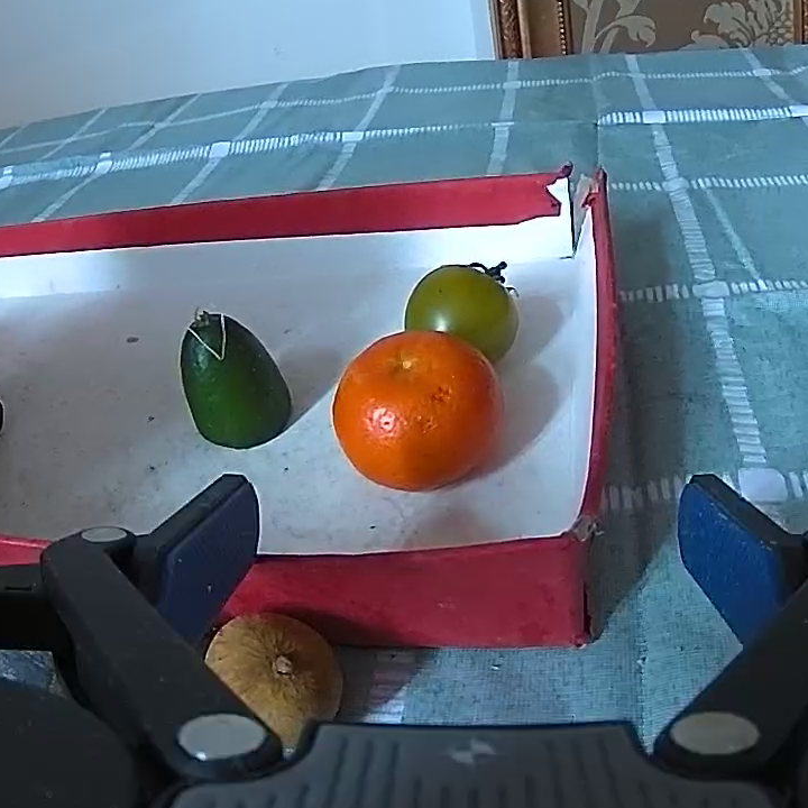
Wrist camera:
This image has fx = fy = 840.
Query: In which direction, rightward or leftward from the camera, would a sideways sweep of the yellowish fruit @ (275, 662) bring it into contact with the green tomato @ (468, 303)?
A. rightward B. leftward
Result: A
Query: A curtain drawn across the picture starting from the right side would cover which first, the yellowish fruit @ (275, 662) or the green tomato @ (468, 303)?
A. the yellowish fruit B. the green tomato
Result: B
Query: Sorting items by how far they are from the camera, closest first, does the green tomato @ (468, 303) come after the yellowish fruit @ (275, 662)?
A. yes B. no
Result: A
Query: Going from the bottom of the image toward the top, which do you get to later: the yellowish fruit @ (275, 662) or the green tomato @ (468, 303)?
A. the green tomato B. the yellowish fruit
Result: A
